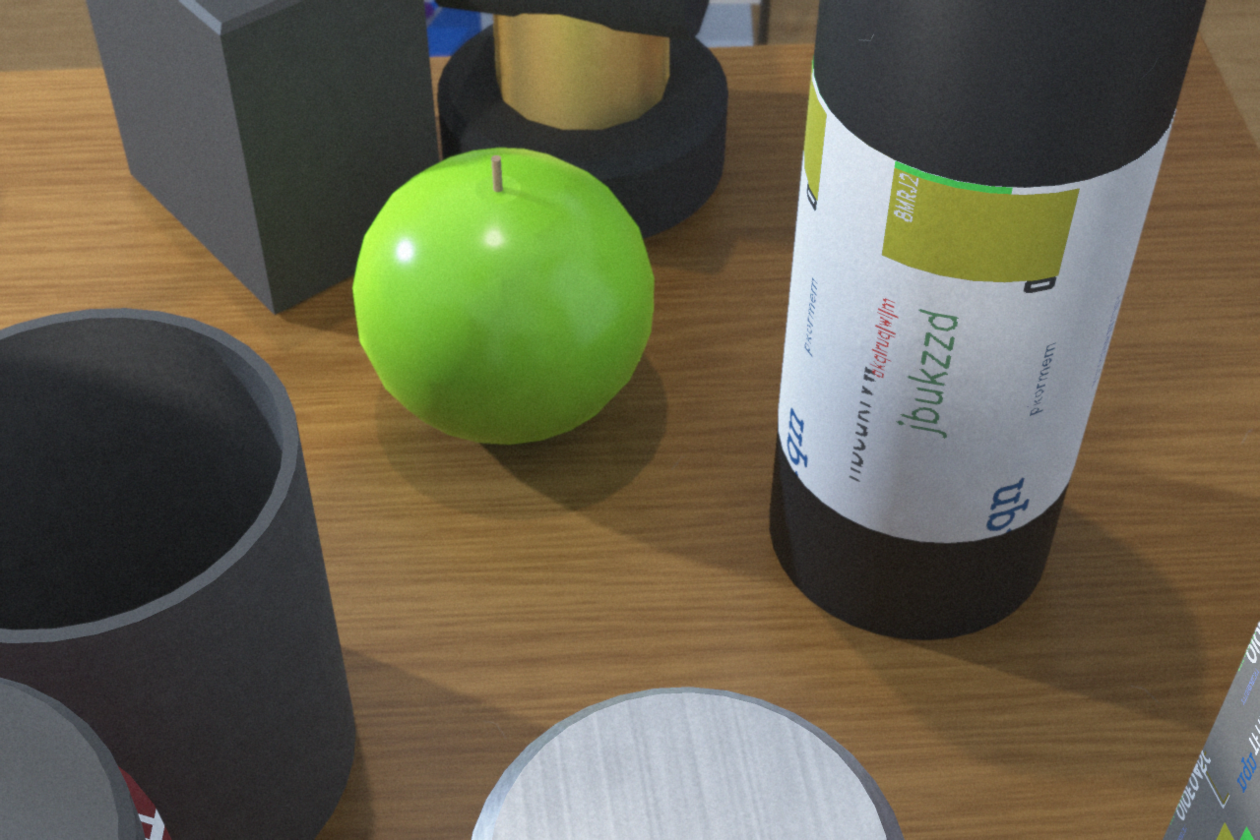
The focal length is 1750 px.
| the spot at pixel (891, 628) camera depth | 0.45 m. |
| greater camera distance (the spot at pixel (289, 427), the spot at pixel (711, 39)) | The spot at pixel (711, 39). |
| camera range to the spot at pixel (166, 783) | 0.36 m. |
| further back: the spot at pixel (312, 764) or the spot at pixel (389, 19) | The spot at pixel (389, 19). |
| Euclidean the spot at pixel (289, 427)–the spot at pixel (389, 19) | 0.18 m. |
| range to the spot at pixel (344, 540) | 0.48 m. |
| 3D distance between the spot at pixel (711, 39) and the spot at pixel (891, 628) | 1.77 m. |
